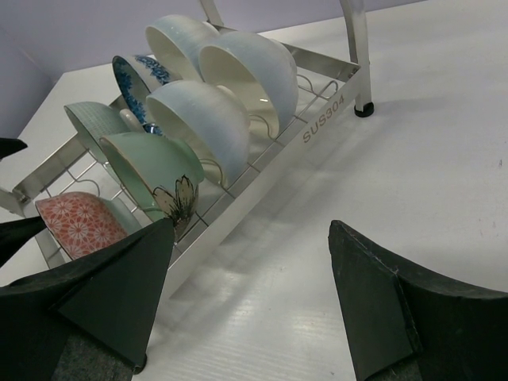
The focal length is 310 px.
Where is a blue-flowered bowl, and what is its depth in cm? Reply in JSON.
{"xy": [148, 79], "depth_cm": 34.6}
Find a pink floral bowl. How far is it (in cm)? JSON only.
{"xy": [85, 222], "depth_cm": 25.2}
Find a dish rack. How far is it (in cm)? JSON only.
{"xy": [228, 209], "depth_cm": 28.7}
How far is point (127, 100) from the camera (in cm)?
38.2
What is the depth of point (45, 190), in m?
0.435
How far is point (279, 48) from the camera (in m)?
0.309
